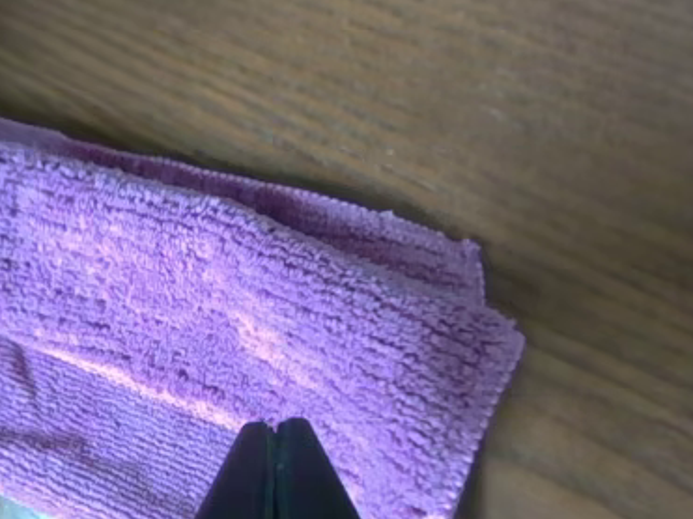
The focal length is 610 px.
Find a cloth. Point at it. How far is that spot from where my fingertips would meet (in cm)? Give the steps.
Where the fingertips would meet: pixel (265, 466), depth: about 9.5 cm
Cloth: pixel (51, 301), depth: about 17.9 cm
Ahead = object depth - fingertip depth = 17.9 - 9.5 = 8.4 cm
Right of the fingertips: about -6.4 cm
Down from the fingertips: about -1.8 cm
Total distance = sqrt(ahead^2 + right^2 + down^2) = sqrt(8.4^2 + (-6.4)^2 + (-1.8)^2) = 10.7 cm
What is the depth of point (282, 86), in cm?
19.6
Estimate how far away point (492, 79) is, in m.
0.180
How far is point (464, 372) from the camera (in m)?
0.142
